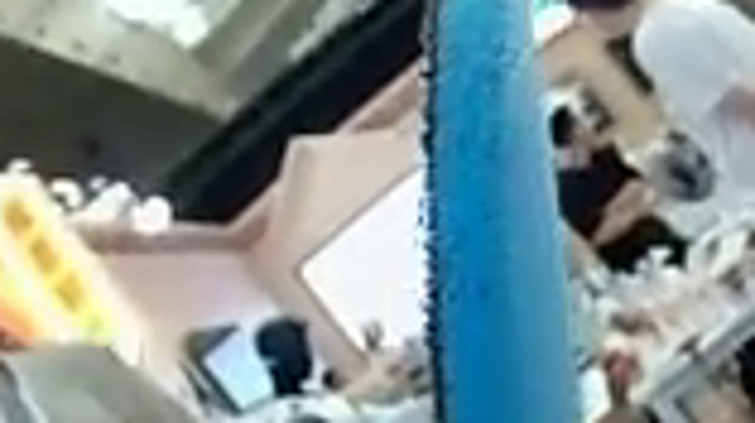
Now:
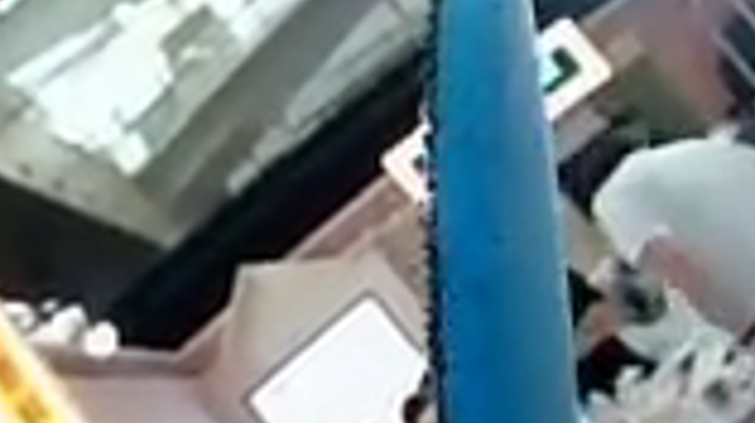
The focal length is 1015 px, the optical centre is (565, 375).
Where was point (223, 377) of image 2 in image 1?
[273, 249]
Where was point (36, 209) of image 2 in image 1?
[90, 85]
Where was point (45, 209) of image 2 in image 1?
[100, 85]
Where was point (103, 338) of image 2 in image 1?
[153, 214]
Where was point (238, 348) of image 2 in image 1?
[288, 221]
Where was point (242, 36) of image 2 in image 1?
out of view
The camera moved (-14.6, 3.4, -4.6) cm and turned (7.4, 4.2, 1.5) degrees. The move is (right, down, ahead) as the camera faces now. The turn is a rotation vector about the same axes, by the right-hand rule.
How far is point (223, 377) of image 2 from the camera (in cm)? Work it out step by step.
Same point in image 1: (273, 249)
Lens distortion: too large to triangulate
Depth: about 722.5 cm
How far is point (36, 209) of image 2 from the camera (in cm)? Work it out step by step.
Same point in image 1: (90, 85)
Lens distortion: too large to triangulate
Depth: about 591.8 cm
